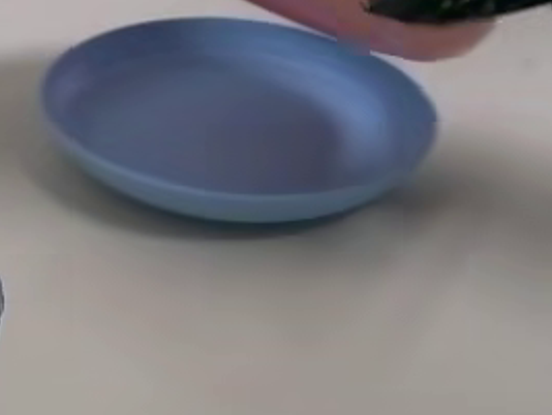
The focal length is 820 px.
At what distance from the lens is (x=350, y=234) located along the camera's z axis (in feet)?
1.098

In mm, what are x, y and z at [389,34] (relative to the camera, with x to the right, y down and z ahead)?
(45, -69, 332)

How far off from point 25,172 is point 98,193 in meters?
0.037

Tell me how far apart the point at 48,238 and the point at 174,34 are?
6.93 inches

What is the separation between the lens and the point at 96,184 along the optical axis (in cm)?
34.5

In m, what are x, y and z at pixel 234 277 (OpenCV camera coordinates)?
(-0.016, 0.027, 0.303)

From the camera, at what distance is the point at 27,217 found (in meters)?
0.321

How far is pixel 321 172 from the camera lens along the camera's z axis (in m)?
0.364

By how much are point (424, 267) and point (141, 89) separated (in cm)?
17.5

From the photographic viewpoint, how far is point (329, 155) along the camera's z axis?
37.8cm

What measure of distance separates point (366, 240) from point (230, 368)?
94 mm

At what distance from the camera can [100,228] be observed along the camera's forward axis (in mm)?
319

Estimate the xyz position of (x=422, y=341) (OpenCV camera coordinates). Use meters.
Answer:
(0.050, 0.047, 0.286)

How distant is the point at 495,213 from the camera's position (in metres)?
0.360

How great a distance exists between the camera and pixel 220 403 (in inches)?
9.83

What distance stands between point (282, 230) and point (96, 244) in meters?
0.075

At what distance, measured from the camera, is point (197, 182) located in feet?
1.124
